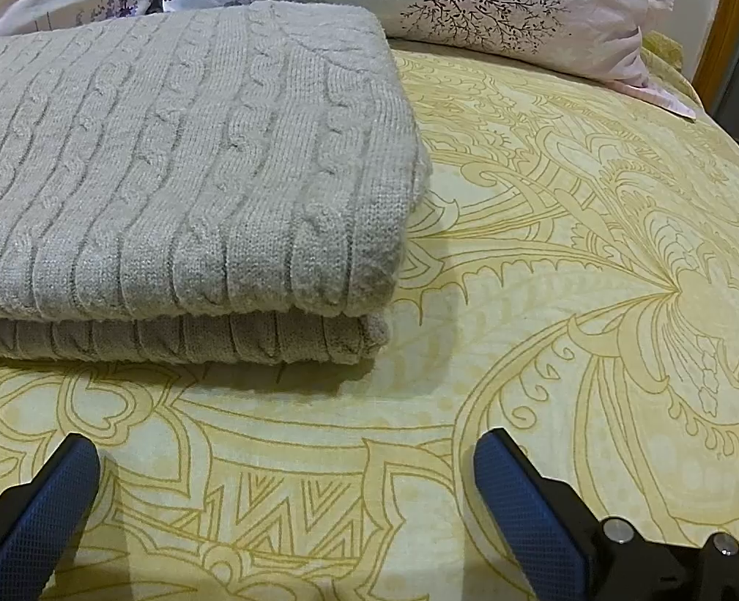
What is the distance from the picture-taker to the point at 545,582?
0.239 ft

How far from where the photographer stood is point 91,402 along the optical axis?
4.36 inches

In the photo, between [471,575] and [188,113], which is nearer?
[471,575]

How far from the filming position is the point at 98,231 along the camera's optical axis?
99 mm

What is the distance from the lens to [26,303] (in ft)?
0.309

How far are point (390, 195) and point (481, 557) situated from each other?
0.094m

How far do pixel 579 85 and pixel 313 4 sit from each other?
0.236 m

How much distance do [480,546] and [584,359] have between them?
0.075m

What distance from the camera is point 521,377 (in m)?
0.138

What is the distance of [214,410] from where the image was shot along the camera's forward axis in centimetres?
11.7

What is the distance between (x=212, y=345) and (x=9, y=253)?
0.209ft

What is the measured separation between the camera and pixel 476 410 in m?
0.129

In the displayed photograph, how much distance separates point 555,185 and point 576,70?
0.184 m

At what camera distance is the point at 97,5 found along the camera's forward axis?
0.777ft

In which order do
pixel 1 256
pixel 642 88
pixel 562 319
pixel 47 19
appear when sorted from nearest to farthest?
pixel 1 256 → pixel 562 319 → pixel 47 19 → pixel 642 88

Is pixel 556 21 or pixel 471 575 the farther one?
pixel 556 21

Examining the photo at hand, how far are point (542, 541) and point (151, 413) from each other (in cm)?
10.4

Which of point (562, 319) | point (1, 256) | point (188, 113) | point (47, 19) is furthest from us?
point (47, 19)

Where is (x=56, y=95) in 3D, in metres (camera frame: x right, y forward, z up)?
(-0.113, 0.126, 0.079)

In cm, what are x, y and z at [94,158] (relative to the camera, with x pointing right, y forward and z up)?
(-8.1, 11.3, 4.4)

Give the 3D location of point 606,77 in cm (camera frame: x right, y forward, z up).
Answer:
(21.3, 31.6, 18.8)

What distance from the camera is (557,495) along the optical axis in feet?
0.273
